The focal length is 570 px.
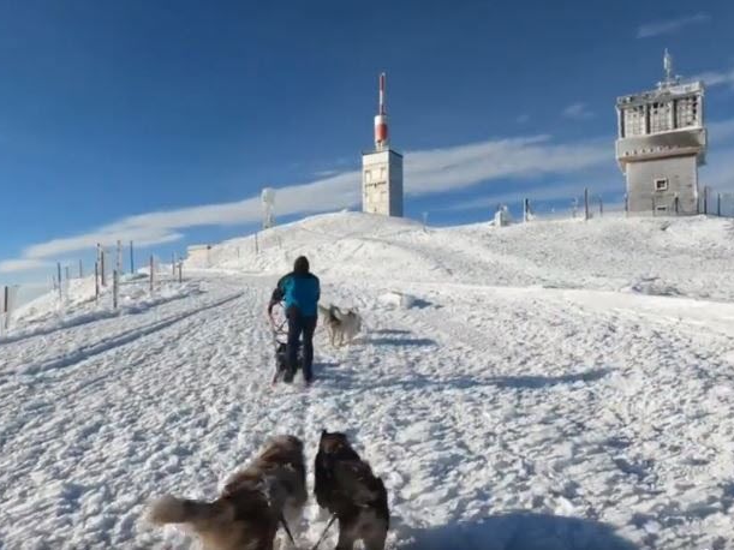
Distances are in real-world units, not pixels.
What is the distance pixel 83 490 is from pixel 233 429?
5.73ft

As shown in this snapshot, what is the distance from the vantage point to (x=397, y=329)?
13.3 meters

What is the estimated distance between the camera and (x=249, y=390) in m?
7.68

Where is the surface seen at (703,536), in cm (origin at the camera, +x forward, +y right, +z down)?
(351, 204, 159)

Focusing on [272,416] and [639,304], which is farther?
[639,304]

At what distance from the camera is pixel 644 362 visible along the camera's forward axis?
28.7 ft

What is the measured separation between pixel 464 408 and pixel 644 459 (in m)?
2.16

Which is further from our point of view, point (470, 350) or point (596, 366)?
point (470, 350)

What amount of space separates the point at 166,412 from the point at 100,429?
776 millimetres

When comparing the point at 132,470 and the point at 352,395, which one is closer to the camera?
the point at 132,470

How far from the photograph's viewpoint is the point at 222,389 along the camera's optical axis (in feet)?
25.5

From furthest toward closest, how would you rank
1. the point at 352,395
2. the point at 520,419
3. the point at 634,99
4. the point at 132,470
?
1. the point at 634,99
2. the point at 352,395
3. the point at 520,419
4. the point at 132,470

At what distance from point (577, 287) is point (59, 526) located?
1957cm

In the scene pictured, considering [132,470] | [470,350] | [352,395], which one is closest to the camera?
[132,470]

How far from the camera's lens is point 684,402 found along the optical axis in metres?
6.46

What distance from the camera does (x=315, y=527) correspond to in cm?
369

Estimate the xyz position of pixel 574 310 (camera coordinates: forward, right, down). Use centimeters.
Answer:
(1501, 540, 93)

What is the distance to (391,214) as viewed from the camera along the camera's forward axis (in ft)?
230

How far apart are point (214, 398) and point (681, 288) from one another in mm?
17970

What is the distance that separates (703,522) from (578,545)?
0.91 meters

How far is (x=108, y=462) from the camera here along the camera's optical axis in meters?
4.98

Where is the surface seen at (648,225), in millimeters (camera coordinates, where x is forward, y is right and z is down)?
(38678, 18793, -3326)

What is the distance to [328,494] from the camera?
340 cm
